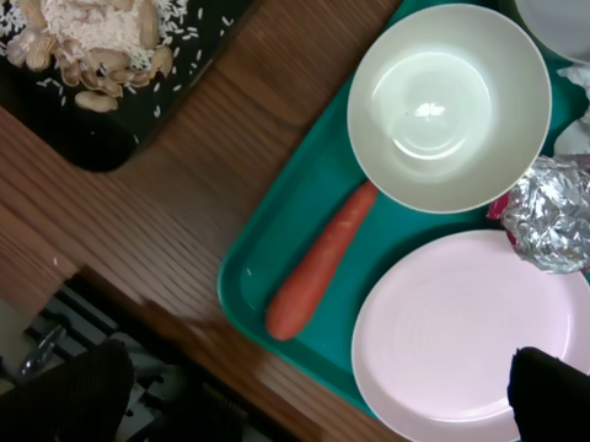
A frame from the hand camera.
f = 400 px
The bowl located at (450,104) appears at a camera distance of 26.6 cm.
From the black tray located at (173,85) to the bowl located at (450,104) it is 18.9 cm.
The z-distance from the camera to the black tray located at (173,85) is 27.6 cm.
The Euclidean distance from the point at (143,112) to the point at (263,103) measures 8.3 cm.
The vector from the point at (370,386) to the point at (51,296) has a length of 26.2 cm.
